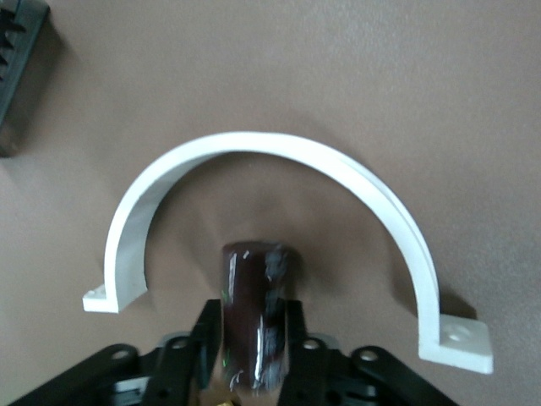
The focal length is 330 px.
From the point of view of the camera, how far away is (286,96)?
14.6 centimetres

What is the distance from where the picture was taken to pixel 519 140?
123 mm

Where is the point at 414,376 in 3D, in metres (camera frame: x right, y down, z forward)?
(0.043, 0.052, 0.099)

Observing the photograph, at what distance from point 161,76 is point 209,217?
75mm

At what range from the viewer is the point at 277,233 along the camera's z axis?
0.162m

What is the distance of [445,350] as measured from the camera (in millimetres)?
125

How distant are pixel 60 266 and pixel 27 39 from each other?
0.136m

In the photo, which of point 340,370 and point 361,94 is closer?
point 340,370

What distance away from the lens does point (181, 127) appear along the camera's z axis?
16.5 cm

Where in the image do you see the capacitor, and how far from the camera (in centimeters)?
(254, 288), 14.2 centimeters

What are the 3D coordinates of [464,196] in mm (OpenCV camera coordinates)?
(78, -4, 133)

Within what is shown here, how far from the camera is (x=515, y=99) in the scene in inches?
4.75

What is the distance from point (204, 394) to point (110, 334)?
74 mm

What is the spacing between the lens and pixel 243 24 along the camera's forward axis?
5.69 inches

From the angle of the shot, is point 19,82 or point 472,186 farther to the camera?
point 19,82

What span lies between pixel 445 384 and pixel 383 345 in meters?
0.033

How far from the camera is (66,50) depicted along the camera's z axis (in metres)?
0.175

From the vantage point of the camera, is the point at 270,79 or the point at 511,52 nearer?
the point at 511,52
